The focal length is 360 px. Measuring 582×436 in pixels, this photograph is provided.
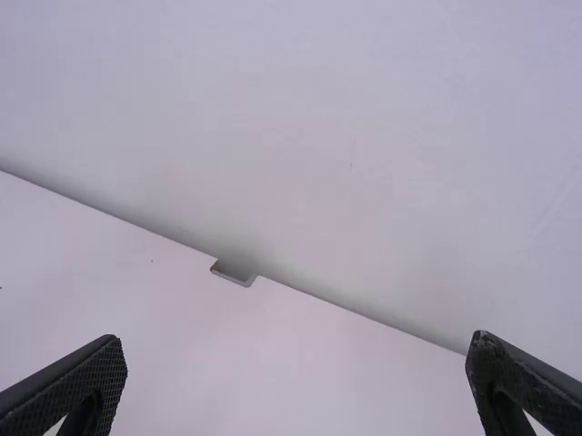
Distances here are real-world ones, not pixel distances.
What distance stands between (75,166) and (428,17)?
557mm

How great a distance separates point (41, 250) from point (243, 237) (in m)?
0.279

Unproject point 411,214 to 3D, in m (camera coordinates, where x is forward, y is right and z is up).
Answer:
(0.414, 0.138, 0.009)

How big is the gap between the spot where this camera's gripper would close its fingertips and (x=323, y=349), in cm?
36.6

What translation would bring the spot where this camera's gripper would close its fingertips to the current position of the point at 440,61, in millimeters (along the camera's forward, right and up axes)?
(232, 137, 184)

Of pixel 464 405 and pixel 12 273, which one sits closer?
pixel 464 405

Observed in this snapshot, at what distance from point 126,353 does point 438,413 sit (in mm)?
352

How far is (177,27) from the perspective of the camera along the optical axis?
1.316 ft

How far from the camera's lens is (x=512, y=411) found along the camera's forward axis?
80 mm

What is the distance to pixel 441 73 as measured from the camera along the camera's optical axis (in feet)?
1.089

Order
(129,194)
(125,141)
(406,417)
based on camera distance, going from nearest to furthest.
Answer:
(406,417)
(125,141)
(129,194)

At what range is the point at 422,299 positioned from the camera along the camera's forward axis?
0.468 meters

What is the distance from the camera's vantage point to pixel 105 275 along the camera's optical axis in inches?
18.59

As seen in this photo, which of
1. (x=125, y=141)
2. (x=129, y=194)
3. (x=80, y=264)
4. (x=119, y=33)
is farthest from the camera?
(x=129, y=194)

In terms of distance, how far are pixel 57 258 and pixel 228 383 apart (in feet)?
0.979

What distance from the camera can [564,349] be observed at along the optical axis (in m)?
0.429

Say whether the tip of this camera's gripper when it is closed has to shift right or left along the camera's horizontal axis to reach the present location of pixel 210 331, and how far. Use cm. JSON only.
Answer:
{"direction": "left", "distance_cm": 10.0}

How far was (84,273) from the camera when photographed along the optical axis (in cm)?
46.8

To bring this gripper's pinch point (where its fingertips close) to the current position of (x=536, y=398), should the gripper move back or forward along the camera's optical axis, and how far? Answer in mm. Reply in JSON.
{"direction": "back", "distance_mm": 27}

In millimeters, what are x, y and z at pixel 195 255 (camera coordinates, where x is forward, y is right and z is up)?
(535, -144, -50)

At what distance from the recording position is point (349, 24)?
339mm

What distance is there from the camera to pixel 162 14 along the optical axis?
0.400 meters

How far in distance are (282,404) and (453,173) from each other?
302 millimetres

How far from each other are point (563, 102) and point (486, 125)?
2.41 inches

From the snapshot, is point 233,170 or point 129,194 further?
point 129,194

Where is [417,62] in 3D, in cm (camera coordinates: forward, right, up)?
(33.4, 11.9, 15.1)
